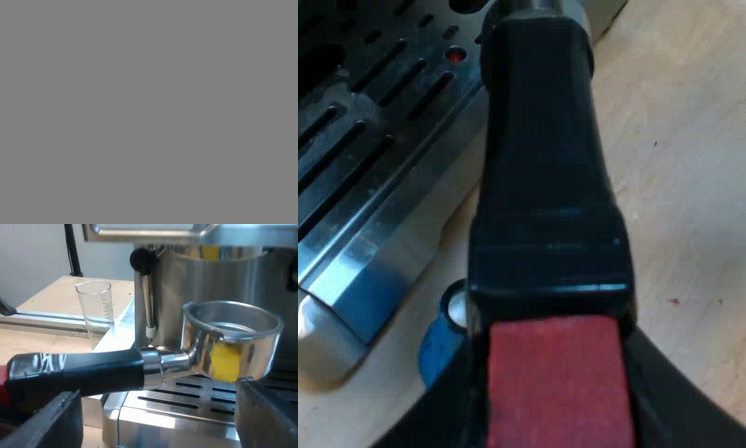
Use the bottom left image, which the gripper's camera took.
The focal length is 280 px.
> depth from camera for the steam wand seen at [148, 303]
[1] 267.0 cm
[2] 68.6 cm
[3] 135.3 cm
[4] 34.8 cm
[4] 34.8 cm
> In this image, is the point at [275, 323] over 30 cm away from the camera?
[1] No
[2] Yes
[1] No
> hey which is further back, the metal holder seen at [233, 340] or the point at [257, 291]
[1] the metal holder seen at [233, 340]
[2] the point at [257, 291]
[2] the point at [257, 291]
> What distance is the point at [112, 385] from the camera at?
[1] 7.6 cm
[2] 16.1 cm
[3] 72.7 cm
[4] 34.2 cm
[2] 16.1 cm
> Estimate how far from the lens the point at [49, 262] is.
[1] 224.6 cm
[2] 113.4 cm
[2] 113.4 cm
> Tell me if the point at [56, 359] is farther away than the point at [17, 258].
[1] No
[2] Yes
[1] No
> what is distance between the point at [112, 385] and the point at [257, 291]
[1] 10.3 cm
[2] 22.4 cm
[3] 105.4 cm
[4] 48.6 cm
[2] 22.4 cm
